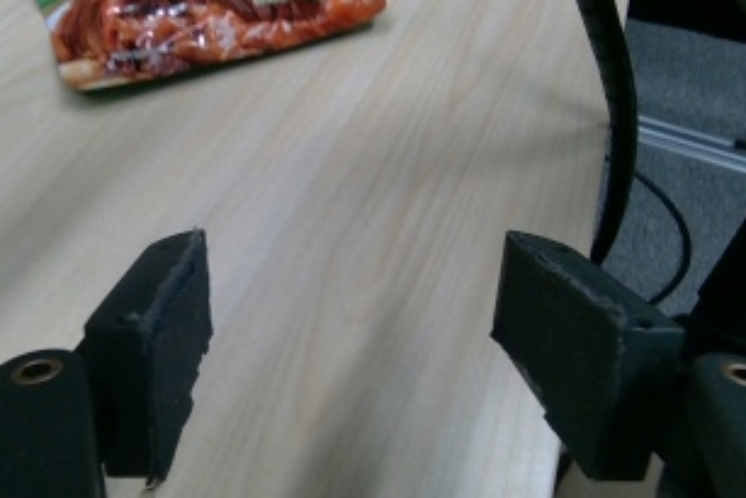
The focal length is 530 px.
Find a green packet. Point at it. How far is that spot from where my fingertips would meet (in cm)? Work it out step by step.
Where the fingertips would meet: at (353, 271), depth ~ 11.4 cm
Green packet: at (156, 10), depth ~ 25.5 cm
Forward = object depth - fingertip depth = 25.5 - 11.4 = 14.1 cm
Right of the fingertips ~ -8.4 cm
Down from the fingertips ~ -11.7 cm
Total distance = sqrt(forward**2 + right**2 + down**2) = sqrt(14.1**2 + (-8.4)**2 + (-11.7)**2) = 20.2 cm
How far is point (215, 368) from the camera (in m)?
0.163
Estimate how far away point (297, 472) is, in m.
0.146
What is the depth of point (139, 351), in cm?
7.0
